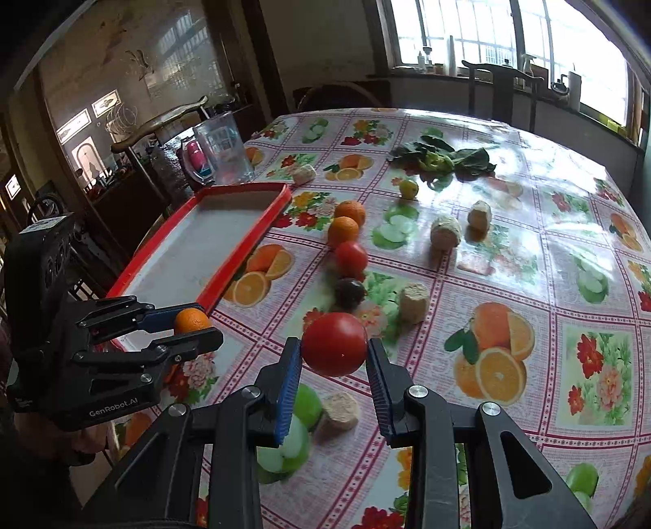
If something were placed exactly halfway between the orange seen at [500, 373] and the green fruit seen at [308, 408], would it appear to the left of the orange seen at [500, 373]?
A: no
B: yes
B

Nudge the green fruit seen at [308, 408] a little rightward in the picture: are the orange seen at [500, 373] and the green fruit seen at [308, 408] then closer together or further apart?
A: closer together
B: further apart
A

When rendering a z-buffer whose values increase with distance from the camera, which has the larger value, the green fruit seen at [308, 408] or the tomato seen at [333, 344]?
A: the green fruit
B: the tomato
A

